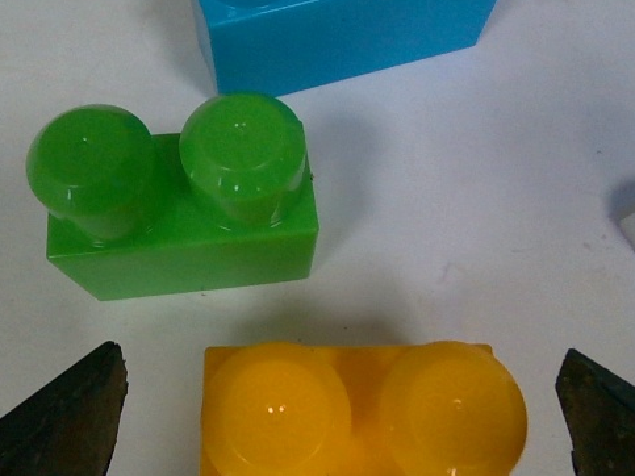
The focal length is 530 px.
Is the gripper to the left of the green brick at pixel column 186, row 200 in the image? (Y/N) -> N
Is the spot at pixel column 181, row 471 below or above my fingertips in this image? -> below
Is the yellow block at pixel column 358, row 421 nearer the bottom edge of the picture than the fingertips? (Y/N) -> Y
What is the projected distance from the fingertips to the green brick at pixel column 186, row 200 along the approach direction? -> 33 millimetres
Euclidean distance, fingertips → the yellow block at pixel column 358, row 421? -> 12 millimetres
